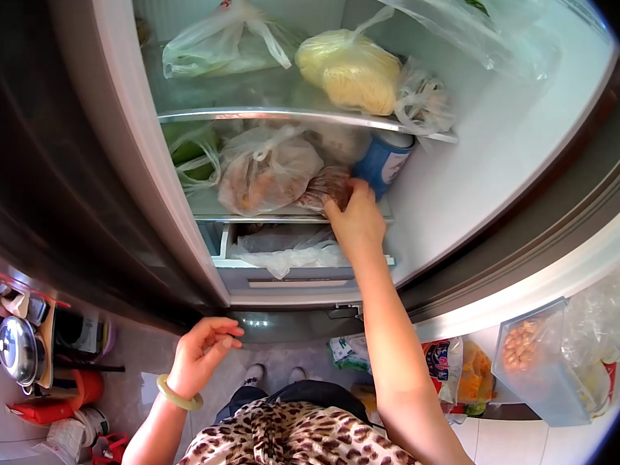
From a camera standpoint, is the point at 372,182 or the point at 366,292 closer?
the point at 366,292

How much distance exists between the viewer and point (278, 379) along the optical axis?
4.046 ft

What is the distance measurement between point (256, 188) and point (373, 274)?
9.19 inches

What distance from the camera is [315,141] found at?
1.633 ft

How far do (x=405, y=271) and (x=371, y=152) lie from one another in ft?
0.743

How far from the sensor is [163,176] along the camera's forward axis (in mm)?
154

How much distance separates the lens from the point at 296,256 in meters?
0.412

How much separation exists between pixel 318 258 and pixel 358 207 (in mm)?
109

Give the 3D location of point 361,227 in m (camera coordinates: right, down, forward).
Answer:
(0.077, -0.008, 0.364)

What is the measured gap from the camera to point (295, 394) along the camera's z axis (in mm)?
441

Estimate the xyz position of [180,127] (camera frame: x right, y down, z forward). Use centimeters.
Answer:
(-23.5, -19.5, 38.5)

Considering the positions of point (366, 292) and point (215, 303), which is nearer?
point (366, 292)

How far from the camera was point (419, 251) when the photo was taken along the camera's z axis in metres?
0.415

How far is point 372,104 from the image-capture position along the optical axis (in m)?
0.245

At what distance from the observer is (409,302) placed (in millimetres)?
431

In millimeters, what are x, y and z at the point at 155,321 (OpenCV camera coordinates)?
(-195, 116, 260)

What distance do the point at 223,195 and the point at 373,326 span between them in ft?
1.021

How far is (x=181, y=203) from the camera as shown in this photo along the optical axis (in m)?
0.196

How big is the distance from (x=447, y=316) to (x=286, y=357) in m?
1.121

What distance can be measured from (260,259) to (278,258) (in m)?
0.030
